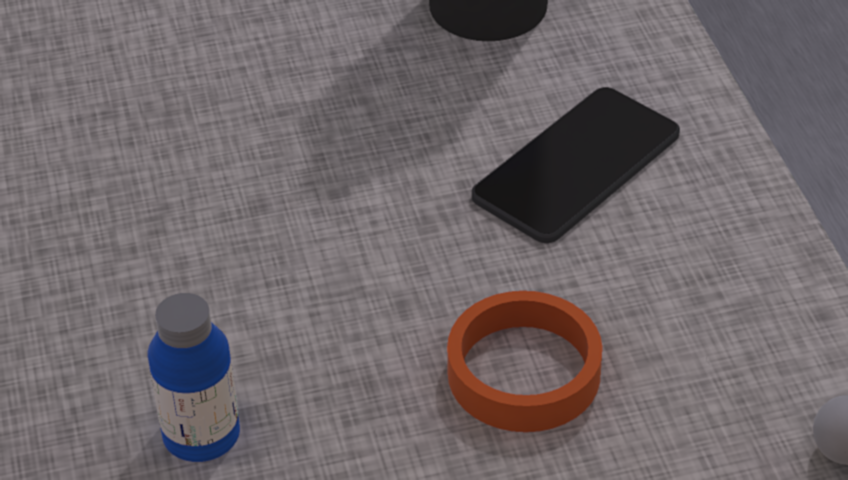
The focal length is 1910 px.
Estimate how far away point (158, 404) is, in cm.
109.7
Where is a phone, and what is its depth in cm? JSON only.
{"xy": [575, 164], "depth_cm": 128.2}
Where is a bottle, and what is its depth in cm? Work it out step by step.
Pixel: (192, 380)
Edges: (152, 383), (232, 371)
Apparent span = √((232 - 152)² + (383 - 371)²) = 81 px
Actual span ≈ 4.5 cm
Depth = focal length · actual span / apparent span = 1910 · 4.5 / 81 = 106.1 cm
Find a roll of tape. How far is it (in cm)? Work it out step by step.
Pixel: (517, 405)
Edges: (447, 361), (601, 361)
Apparent span = 601 - 447 = 154 px
Actual span ≈ 9.1 cm
Depth = focal length · actual span / apparent span = 1910 · 9.1 / 154 = 112.9 cm
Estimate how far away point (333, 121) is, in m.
1.330
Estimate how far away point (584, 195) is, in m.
1.260
